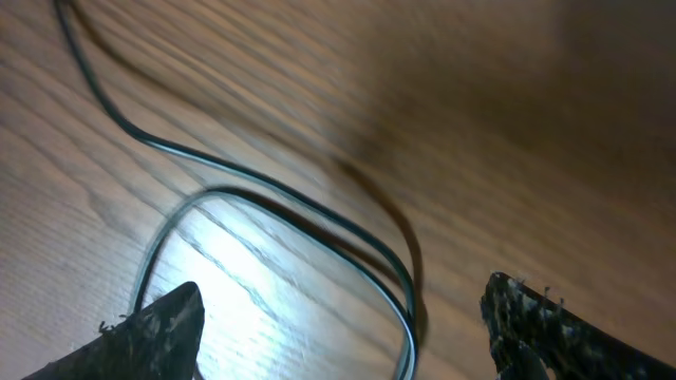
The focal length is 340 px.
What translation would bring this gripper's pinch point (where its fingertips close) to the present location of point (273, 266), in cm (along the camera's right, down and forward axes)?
(-2.9, 0.3, 7.0)

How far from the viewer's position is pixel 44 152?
0.167 meters

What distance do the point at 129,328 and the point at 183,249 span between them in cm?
10.5

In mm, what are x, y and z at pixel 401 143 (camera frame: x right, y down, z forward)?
(29, -20, 150)

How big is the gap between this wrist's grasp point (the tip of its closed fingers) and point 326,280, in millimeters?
69

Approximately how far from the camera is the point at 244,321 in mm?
171

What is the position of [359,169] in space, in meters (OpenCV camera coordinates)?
(0.011, -0.009, 0.153)

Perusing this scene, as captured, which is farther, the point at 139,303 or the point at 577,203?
the point at 139,303

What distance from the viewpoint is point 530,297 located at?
7.8 cm

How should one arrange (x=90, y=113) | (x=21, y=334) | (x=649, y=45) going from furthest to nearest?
(x=21, y=334) → (x=90, y=113) → (x=649, y=45)

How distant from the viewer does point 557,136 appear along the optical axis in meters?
0.144

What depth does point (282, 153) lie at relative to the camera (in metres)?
0.156

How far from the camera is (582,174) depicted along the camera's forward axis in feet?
0.475

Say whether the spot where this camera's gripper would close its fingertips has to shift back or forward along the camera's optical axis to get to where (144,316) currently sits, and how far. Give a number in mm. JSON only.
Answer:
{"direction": "back", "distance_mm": 21}

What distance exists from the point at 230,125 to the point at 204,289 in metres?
0.083

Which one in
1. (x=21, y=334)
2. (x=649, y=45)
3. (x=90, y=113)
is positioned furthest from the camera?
(x=21, y=334)

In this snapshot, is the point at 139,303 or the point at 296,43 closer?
the point at 296,43

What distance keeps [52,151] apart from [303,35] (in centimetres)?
13.6

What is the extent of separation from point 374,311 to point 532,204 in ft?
0.284

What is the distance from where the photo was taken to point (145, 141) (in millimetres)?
161

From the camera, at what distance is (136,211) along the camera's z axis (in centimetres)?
16.7

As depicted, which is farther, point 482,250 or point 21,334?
point 21,334

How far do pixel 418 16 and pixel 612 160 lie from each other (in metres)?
0.101

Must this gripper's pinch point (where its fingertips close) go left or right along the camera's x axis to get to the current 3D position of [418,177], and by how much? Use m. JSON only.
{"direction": "right", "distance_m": 0.037}

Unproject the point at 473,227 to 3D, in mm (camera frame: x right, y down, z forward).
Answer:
(62, 17, 153)

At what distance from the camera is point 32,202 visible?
17.2 centimetres

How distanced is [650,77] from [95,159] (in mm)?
246
